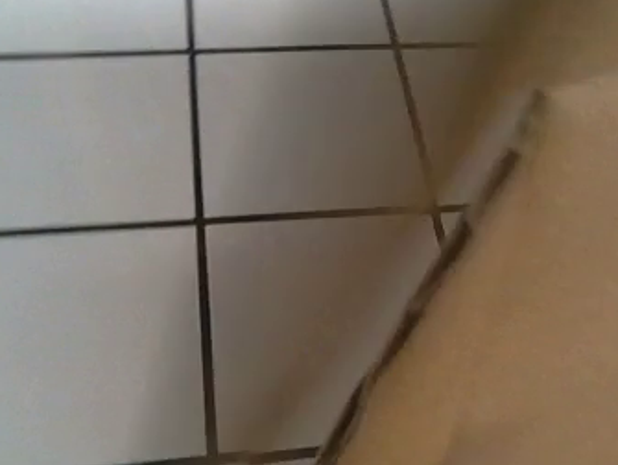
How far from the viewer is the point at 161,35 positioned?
0.363 m

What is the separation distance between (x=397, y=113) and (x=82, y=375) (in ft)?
0.597

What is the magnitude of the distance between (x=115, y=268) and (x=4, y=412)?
0.067 m

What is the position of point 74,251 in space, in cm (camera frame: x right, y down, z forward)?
(-9.2, 0.8, 29.0)

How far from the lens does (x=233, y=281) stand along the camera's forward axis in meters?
0.288

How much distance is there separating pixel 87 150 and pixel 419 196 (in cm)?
14.5

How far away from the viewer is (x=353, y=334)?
0.909 ft

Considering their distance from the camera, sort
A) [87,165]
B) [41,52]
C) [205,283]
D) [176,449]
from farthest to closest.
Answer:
[41,52]
[87,165]
[205,283]
[176,449]

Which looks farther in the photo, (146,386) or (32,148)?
(32,148)

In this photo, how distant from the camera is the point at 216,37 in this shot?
1.197 ft

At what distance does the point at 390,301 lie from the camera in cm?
28.6

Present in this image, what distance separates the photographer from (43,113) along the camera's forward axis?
0.330 meters

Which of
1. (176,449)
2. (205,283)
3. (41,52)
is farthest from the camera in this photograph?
(41,52)

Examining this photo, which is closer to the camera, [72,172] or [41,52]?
[72,172]

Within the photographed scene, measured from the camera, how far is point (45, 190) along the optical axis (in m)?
0.307

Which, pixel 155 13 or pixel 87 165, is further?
pixel 155 13

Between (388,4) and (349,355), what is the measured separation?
203mm

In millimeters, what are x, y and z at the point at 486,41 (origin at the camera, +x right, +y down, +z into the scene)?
(91, -97, 377)

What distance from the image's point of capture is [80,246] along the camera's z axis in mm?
292

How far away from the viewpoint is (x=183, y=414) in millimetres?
256

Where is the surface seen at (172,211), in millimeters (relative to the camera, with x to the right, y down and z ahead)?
(-56, -8, 304)

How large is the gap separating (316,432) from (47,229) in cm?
13.6

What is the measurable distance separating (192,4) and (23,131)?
4.36 inches
